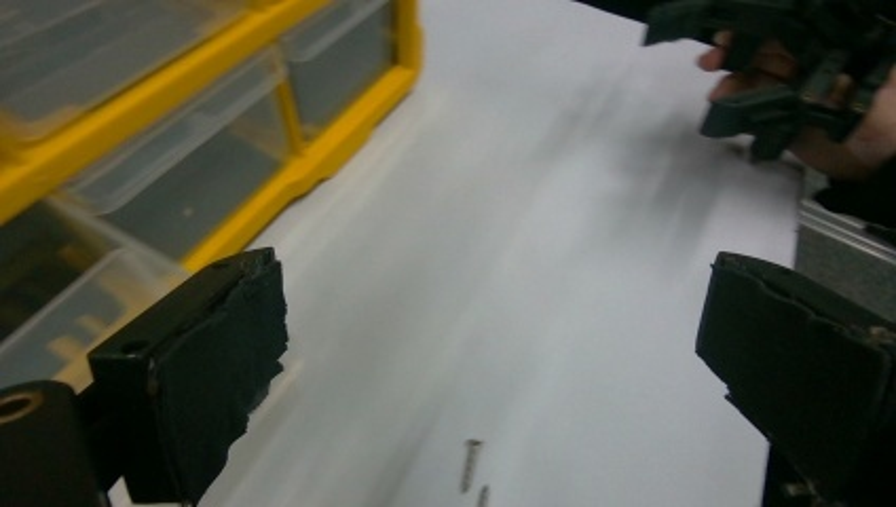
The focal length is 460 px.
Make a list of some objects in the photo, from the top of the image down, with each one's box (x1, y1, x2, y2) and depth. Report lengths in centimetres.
- yellow drawer organizer: [0, 0, 423, 270]; 30.5 cm
- metal screw: [461, 439, 484, 492]; 22.9 cm

